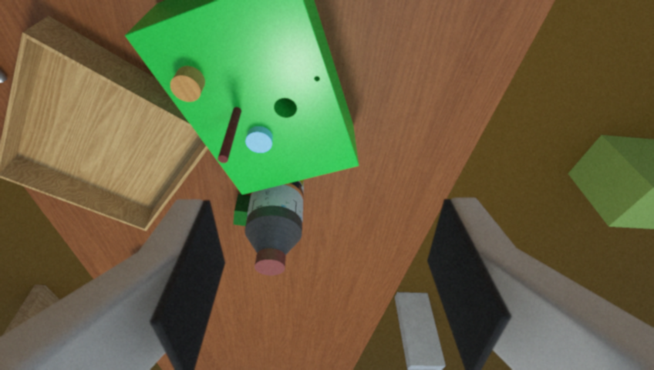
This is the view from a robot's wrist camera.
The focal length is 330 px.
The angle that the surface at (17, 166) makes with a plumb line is 0 degrees.
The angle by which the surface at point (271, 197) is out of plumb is 0 degrees.
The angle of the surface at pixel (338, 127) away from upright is 90 degrees.
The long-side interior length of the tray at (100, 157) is 8 in.
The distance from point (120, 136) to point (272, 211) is 8 in.
